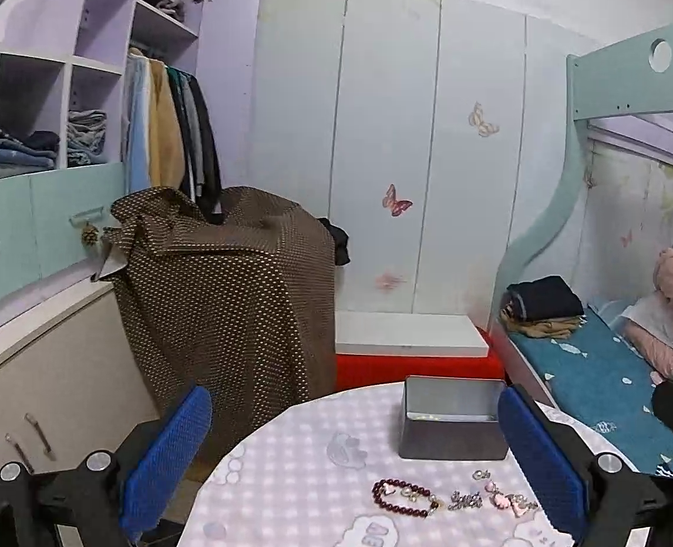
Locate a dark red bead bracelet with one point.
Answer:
[406,496]

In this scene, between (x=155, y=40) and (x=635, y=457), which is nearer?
(x=635, y=457)

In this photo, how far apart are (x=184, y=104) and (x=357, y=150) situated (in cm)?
70.6

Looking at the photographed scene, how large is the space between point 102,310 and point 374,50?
1.344m

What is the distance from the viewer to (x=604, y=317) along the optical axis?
54.74 inches

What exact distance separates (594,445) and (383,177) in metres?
1.253

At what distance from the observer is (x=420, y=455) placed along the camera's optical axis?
39.7 centimetres

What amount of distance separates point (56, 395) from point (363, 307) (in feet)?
4.187

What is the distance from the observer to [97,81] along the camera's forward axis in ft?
2.660

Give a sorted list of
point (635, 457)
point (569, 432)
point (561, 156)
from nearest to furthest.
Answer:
point (569, 432)
point (635, 457)
point (561, 156)

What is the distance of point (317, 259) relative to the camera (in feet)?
3.322

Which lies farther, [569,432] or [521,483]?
[521,483]

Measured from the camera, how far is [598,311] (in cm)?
143.8

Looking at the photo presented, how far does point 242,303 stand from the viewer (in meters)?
0.792

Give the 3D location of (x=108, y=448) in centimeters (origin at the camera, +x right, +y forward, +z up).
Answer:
(-59.3, 71.1, -44.0)

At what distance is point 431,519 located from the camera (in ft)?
1.014

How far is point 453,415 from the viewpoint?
391mm

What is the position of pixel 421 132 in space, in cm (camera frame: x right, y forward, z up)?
(34.3, 137.1, 58.0)
